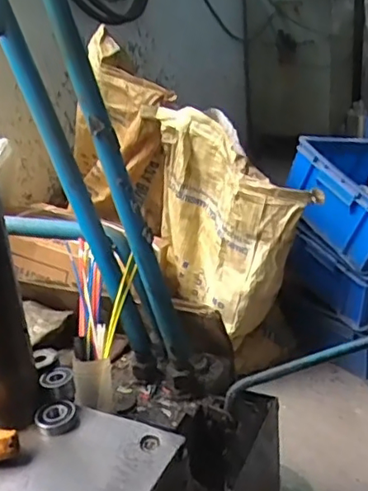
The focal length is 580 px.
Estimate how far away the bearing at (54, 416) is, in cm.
58.4
